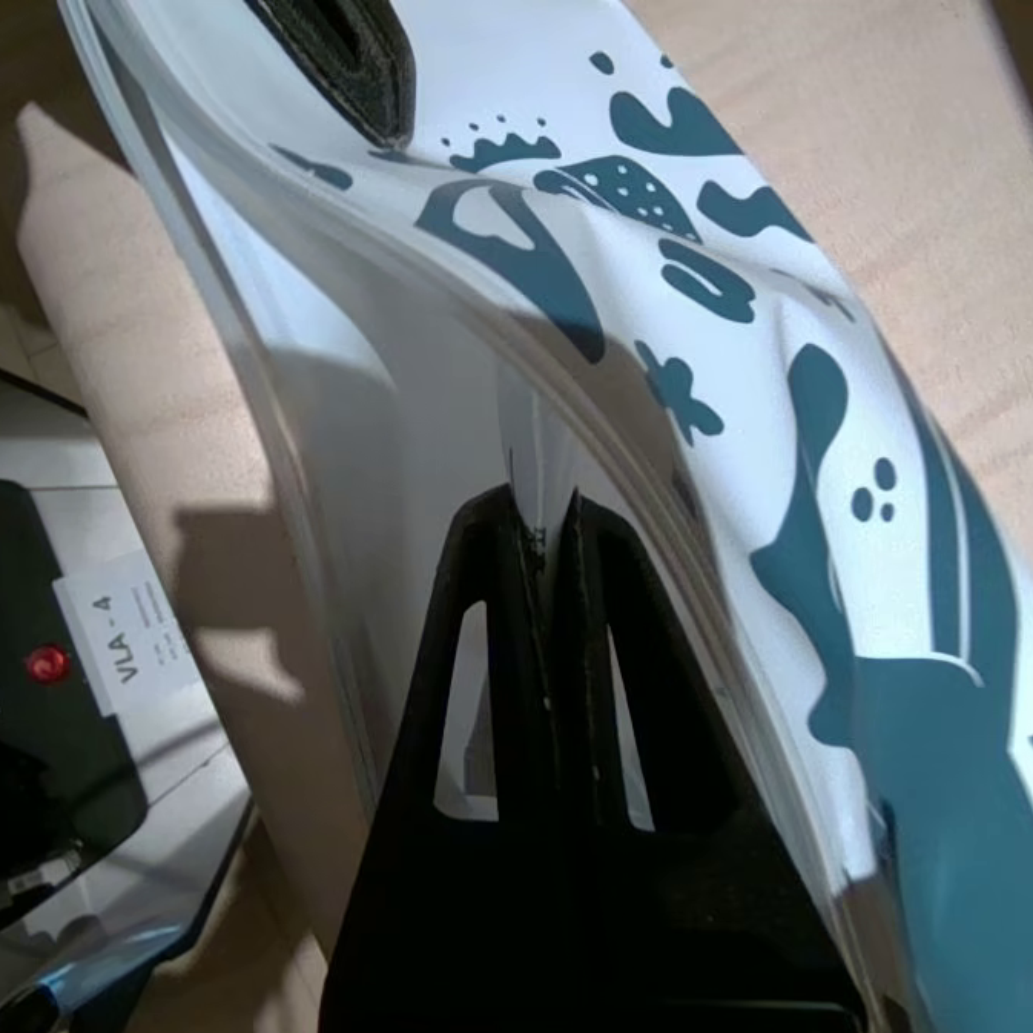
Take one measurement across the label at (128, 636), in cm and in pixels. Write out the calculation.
True size ≈ 10.4 cm
Edge pixels: (101, 566), (154, 703)
Apparent size = √((154 - 101)² + (703 - 566)²) = 147 px
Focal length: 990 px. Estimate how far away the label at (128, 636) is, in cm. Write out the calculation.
Depth = focal length · true size / apparent size = 990 · 10.4 / 147 = 70.0 cm
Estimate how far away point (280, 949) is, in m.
0.975
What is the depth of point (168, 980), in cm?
97.2
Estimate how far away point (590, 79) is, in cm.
14.4
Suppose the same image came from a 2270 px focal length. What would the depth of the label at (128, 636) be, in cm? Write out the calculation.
Depth = focal length · true size / apparent size = 2270 · 10.4 / 147 = 160.6 cm
